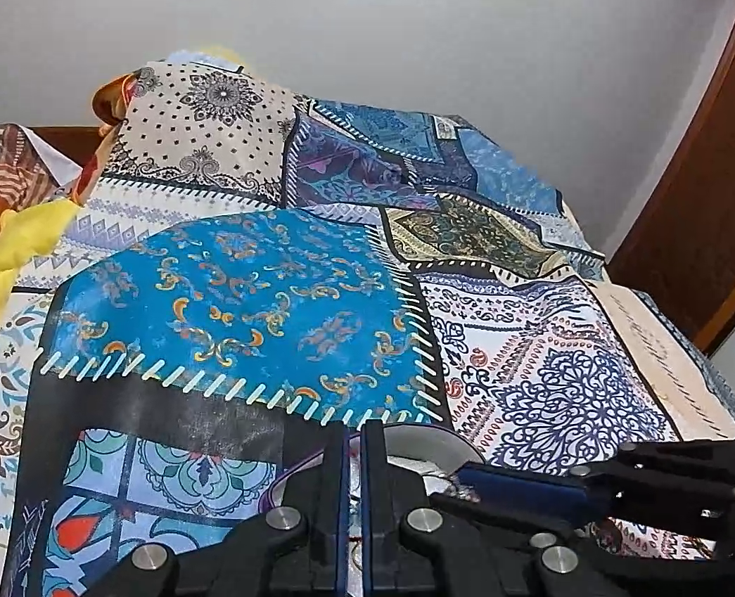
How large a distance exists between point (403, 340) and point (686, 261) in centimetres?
199.4

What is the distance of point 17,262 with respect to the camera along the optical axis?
28.2 centimetres

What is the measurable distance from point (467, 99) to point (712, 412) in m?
1.44

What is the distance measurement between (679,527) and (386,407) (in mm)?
162

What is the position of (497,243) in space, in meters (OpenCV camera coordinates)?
(0.154, -0.066, 0.495)

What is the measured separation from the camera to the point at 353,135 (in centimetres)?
67.3

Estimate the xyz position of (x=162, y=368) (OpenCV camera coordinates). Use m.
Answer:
(-0.096, 0.032, 0.185)

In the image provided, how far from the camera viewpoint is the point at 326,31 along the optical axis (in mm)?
1192

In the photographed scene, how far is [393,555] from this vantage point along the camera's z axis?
0.231 feet

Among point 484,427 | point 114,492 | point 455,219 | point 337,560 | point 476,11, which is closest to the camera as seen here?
point 337,560

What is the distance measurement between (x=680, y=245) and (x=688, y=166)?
0.41 m

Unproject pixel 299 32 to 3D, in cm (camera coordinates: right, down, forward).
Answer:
(-20.8, -84.7, 117.6)

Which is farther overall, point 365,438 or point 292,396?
point 292,396

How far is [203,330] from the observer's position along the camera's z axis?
21.0cm

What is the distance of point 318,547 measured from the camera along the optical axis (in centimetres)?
7.2

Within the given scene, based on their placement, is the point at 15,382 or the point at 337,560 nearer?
the point at 337,560

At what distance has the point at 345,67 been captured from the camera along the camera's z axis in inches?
50.97

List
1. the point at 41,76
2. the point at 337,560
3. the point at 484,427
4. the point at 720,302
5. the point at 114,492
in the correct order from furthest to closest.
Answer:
1. the point at 720,302
2. the point at 41,76
3. the point at 484,427
4. the point at 114,492
5. the point at 337,560

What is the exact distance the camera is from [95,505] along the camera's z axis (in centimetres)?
13.2

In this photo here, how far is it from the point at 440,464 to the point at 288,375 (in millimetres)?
90

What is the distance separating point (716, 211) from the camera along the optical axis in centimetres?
145.9

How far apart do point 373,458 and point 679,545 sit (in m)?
0.20

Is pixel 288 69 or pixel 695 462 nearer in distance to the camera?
pixel 695 462
